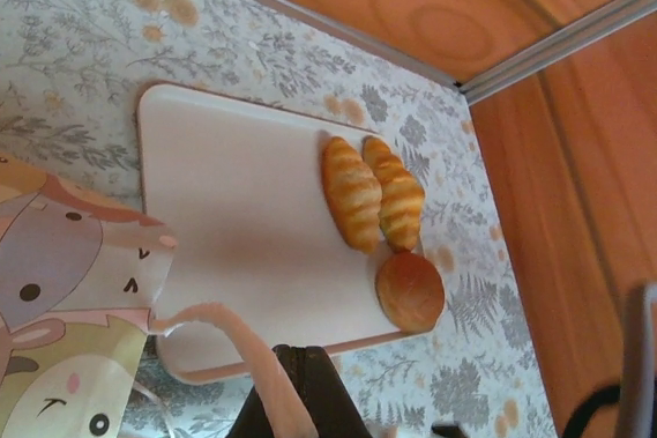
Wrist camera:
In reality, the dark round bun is 3 inches wide.
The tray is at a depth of 17 inches.
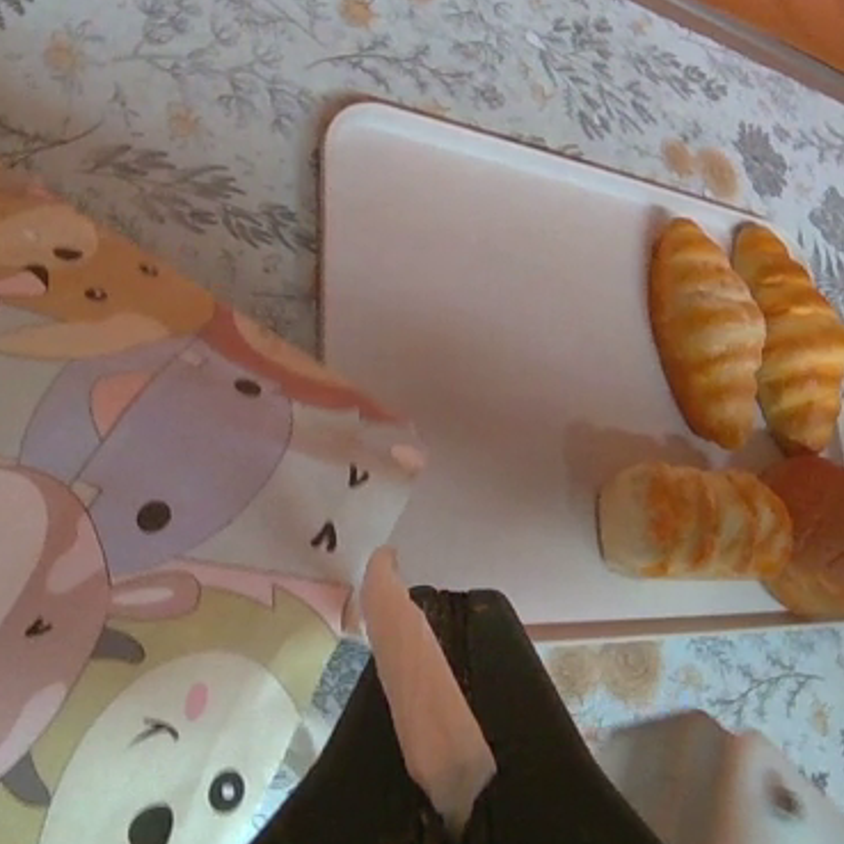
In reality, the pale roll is 2 inches wide.
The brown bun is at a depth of 20 inches.
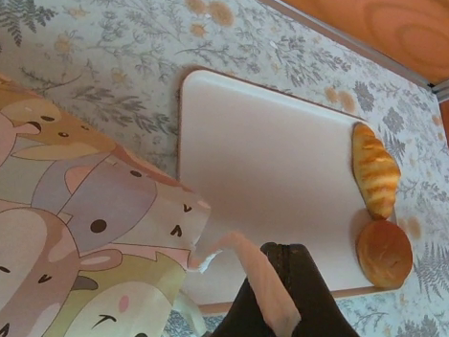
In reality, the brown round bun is 3 inches wide.
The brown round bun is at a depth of 20 inches.
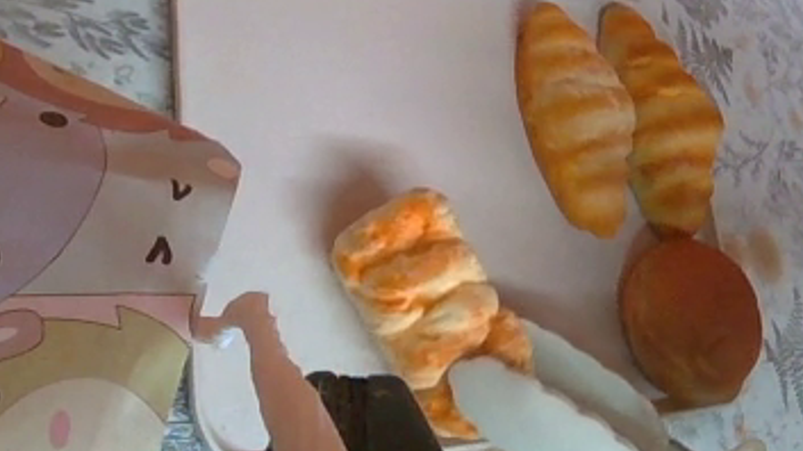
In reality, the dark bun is 3 inches wide.
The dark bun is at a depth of 19 inches.
